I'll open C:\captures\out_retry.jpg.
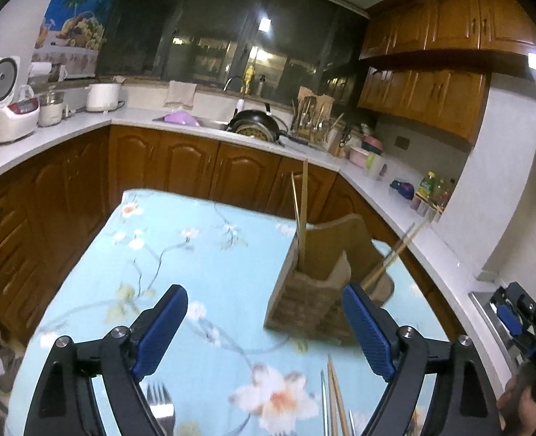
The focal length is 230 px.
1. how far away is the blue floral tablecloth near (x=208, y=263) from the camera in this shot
386 mm
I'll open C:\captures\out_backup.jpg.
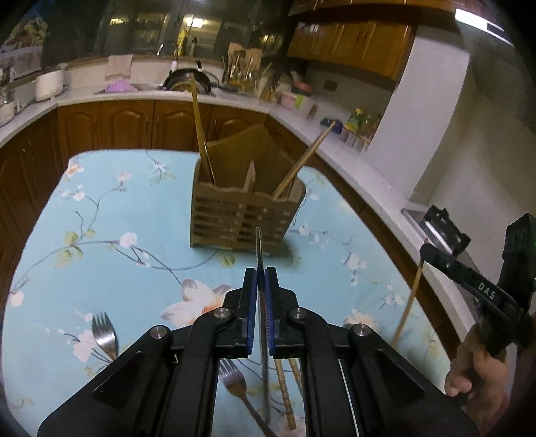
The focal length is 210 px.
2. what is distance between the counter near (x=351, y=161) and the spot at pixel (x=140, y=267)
842 mm
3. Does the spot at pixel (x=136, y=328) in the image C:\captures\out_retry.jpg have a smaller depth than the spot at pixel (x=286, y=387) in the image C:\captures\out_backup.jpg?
yes
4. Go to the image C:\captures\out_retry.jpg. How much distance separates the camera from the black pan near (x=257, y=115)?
1246 mm
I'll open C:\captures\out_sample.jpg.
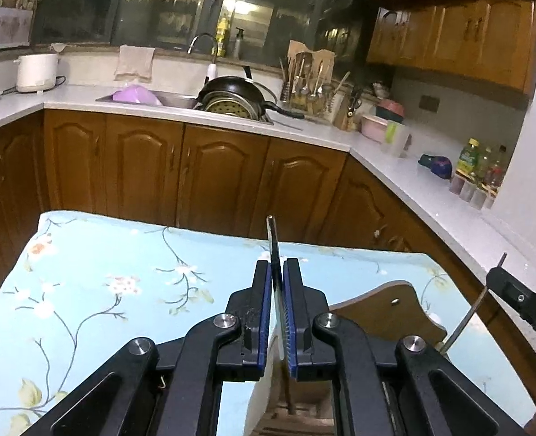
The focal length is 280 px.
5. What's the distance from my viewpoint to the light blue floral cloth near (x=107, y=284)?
315 mm
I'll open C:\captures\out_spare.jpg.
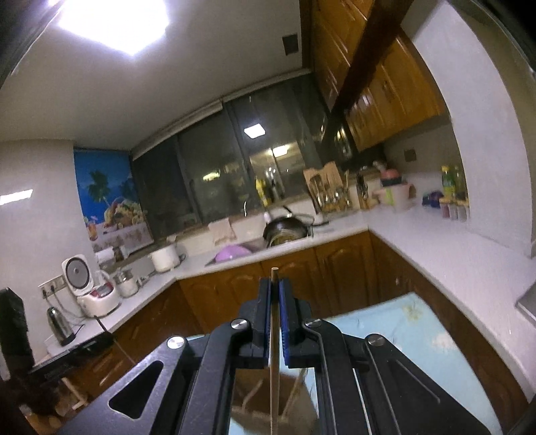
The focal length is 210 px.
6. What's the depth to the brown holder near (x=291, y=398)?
207 mm
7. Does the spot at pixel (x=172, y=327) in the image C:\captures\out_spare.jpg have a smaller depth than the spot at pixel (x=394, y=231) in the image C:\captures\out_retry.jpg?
no
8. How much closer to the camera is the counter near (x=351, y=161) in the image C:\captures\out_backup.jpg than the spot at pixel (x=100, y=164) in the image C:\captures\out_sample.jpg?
254 mm
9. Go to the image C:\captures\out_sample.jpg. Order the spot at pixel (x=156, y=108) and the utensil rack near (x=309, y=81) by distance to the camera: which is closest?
the spot at pixel (x=156, y=108)
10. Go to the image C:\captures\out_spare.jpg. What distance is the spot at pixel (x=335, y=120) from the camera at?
1683 mm
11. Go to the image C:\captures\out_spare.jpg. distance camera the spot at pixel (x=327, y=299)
1291 mm
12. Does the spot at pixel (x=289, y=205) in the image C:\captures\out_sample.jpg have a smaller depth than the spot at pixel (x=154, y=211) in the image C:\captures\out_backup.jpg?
no
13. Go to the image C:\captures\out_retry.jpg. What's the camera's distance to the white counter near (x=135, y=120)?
1054 mm
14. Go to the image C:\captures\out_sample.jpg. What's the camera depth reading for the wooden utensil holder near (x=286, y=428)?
140 mm
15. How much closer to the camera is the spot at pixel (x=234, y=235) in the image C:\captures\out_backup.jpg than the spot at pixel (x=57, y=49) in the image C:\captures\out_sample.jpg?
792 mm
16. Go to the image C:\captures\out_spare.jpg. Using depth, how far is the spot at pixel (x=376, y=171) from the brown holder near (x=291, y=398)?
1825 mm
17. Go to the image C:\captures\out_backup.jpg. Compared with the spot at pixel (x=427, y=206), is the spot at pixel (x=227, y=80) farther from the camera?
yes
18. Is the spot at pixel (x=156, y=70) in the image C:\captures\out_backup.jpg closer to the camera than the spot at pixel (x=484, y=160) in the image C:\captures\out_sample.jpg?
no
